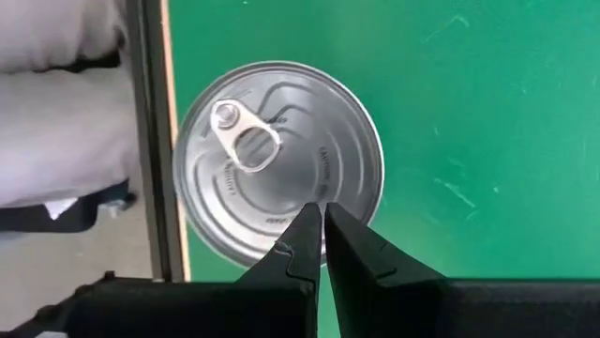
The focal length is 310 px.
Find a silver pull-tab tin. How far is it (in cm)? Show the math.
Pixel: (234, 120)
Endpoints: (213, 105), (270, 162)
Apparent size = sqrt((270 - 213)**2 + (162 - 105)**2) = 81 px
Physical size ~ 3.4 cm
Distance = focal length * physical size / apparent size = 310 * 3.4 / 81 = 13.0 cm
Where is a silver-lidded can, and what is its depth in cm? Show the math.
Pixel: (277, 148)
Endpoints: (177, 190), (371, 121)
Apparent size = sqrt((371 - 177)**2 + (190 - 121)**2) = 206 px
Physical size ~ 9.0 cm
Distance = focal length * physical size / apparent size = 310 * 9.0 / 206 = 13.5 cm
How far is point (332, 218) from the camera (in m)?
0.090
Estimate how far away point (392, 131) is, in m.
0.147
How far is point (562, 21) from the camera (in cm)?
12.9
